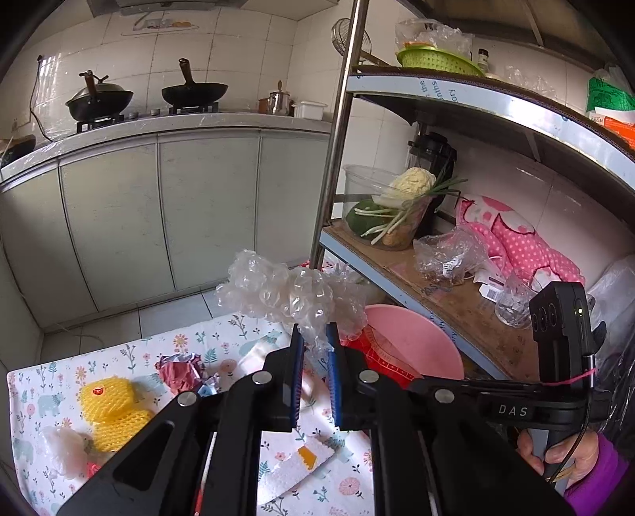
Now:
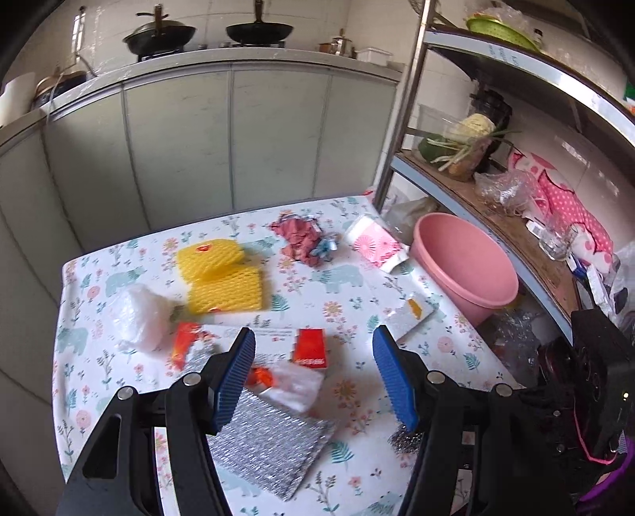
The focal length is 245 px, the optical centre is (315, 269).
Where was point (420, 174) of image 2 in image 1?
[349, 252]
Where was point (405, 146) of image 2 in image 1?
[335, 215]
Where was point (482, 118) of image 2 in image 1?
[419, 173]
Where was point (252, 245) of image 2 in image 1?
[146, 380]
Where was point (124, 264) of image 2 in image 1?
[49, 387]
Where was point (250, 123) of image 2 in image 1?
[181, 199]
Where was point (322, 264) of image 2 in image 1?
hidden
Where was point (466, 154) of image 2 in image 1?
[402, 219]
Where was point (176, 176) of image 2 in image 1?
[115, 257]
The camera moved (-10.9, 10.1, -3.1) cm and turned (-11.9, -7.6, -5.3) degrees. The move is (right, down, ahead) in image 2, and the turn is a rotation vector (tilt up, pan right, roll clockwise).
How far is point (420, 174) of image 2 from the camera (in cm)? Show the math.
In image 1: (349, 252)
Lens distortion: too large to triangulate
Depth by eye ≈ 55.2 cm
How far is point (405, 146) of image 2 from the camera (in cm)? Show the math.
In image 1: (335, 215)
Lens distortion: too large to triangulate
Depth by eye ≈ 62.5 cm
